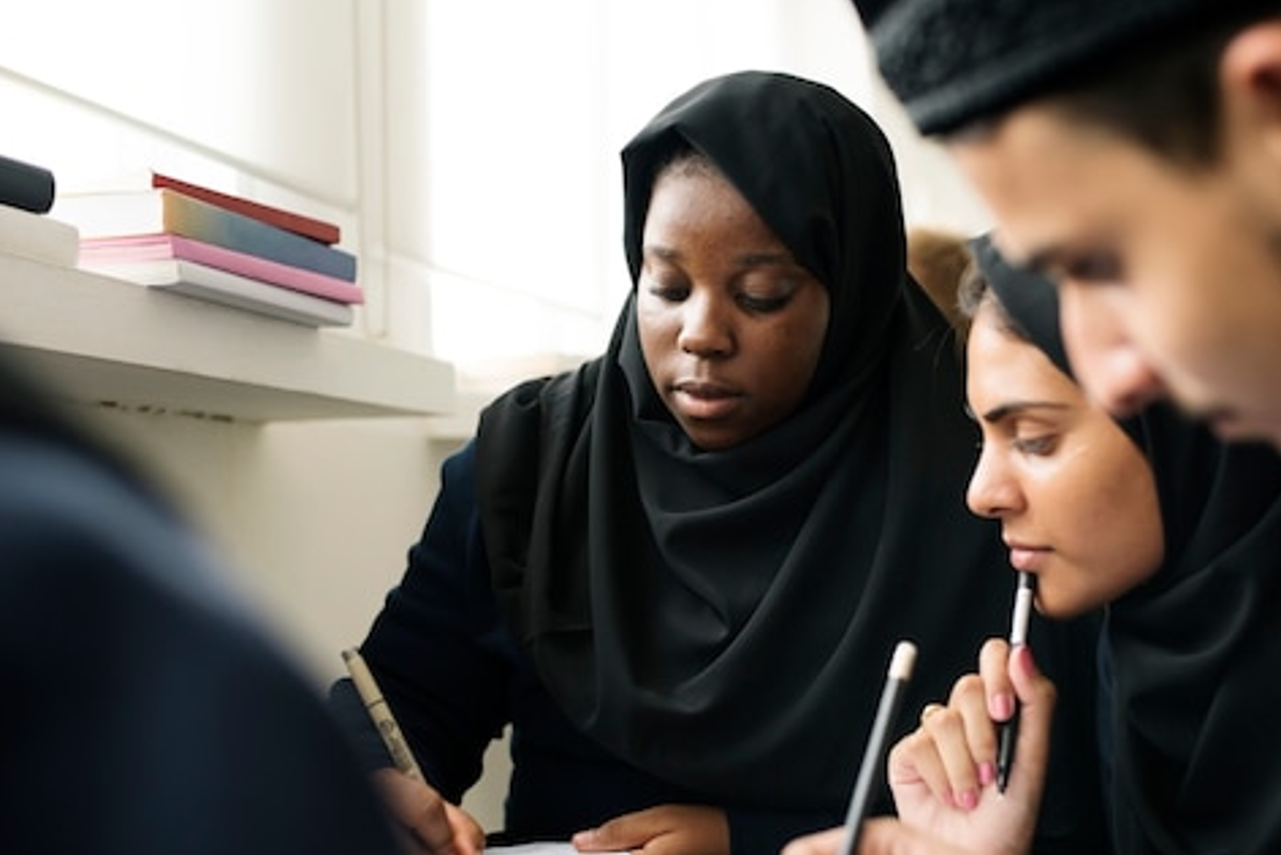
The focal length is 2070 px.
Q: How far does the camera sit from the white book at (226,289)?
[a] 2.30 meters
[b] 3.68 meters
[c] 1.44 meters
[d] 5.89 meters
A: [c] 1.44 meters
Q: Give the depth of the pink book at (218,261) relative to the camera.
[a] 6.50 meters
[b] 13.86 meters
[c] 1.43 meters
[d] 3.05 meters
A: [c] 1.43 meters
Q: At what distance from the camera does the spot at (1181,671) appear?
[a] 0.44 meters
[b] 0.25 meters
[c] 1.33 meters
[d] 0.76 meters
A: [c] 1.33 meters
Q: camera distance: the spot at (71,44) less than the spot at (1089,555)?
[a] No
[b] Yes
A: [a] No
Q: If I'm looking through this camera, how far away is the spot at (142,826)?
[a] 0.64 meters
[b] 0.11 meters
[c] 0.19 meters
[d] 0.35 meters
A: [a] 0.64 meters
